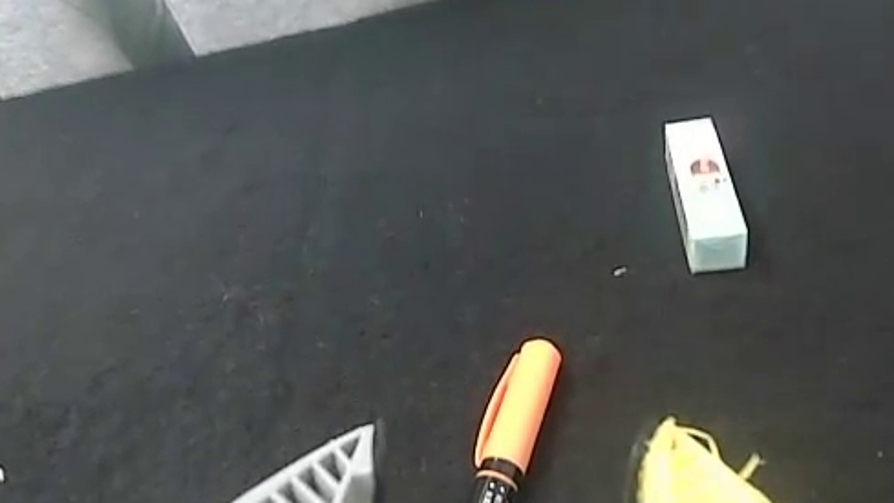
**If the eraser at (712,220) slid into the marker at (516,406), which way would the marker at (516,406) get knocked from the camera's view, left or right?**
left

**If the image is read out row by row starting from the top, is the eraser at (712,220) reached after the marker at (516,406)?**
no

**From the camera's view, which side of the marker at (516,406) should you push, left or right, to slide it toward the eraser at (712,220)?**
left

